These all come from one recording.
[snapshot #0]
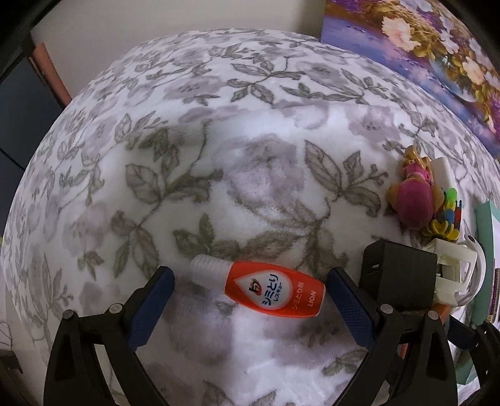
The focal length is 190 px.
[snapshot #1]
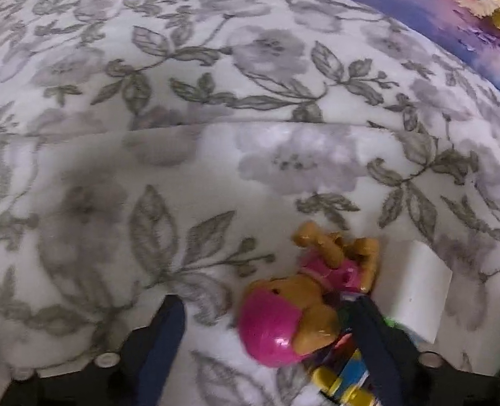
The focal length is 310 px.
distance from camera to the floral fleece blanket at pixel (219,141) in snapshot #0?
I'd say 14.4 centimetres.
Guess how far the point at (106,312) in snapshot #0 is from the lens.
Its depth is about 5.9 centimetres.
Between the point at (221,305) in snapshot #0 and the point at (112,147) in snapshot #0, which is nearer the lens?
The point at (221,305) in snapshot #0.
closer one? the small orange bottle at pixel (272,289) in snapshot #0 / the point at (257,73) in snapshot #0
I'd say the small orange bottle at pixel (272,289) in snapshot #0.
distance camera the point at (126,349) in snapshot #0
Looks like 4.2 centimetres.
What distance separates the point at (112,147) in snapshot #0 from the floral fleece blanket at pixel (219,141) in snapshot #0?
11.9 centimetres or so.
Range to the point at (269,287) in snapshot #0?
Estimated at 9.1 centimetres.
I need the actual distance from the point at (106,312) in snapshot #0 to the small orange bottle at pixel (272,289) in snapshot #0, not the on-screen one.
My estimate is 8.1 centimetres.
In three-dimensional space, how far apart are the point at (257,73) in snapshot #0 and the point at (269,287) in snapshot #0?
The distance is about 22.7 centimetres.
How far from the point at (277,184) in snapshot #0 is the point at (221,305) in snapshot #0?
About 8.8 centimetres, straight-line.
